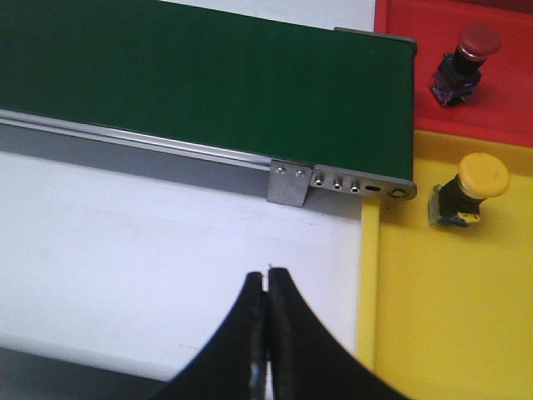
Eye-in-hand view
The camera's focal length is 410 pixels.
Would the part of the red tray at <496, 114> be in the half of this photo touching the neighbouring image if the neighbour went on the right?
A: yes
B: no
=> A
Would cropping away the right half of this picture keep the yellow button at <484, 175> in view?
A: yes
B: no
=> B
